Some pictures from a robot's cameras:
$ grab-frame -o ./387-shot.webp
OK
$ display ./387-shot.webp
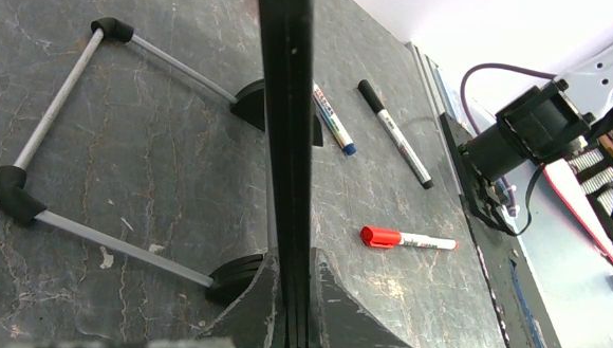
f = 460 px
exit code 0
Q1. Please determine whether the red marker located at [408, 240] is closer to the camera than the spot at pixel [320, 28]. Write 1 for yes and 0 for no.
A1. 1

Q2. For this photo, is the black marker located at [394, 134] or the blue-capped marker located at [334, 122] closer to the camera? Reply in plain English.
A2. It looks like the blue-capped marker is nearer.

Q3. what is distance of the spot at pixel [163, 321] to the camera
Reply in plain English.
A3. Around 198 mm.

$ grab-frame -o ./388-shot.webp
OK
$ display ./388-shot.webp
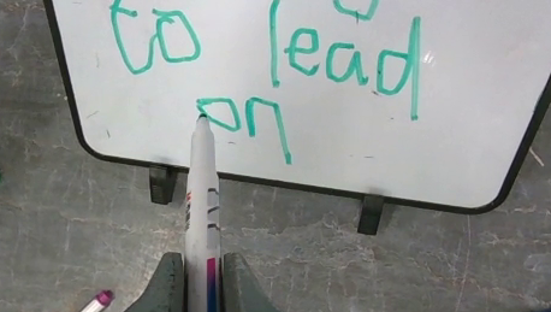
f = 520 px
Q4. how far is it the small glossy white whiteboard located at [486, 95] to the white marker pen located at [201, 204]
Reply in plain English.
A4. It's about 214 mm.

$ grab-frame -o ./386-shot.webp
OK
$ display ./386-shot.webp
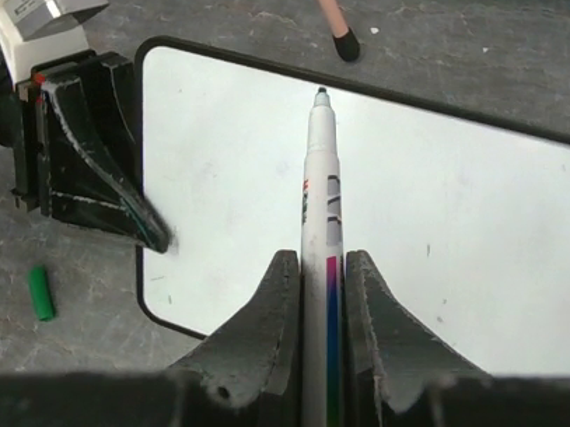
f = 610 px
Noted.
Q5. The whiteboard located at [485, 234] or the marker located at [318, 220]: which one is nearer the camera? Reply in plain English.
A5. Should be the marker.

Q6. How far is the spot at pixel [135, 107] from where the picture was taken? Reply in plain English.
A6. Depth: 370 mm.

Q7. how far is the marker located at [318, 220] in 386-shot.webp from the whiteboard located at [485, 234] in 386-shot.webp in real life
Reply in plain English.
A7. 208 mm

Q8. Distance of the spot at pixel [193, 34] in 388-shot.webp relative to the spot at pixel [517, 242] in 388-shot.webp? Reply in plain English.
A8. My estimate is 259 mm.

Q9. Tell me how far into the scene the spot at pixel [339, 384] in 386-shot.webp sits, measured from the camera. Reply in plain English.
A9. Its depth is about 105 mm.

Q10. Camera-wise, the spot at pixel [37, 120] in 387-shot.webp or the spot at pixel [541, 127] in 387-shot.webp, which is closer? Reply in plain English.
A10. Going with the spot at pixel [37, 120] in 387-shot.webp.

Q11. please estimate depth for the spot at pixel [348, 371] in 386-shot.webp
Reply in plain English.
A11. That's 105 mm.

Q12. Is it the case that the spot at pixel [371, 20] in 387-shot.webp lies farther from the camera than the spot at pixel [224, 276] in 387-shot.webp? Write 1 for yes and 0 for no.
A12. 1

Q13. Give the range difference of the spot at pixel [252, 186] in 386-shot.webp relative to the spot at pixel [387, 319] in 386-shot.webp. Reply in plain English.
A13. 269 mm behind.

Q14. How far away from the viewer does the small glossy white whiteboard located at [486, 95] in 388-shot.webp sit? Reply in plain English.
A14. Roughly 308 mm.

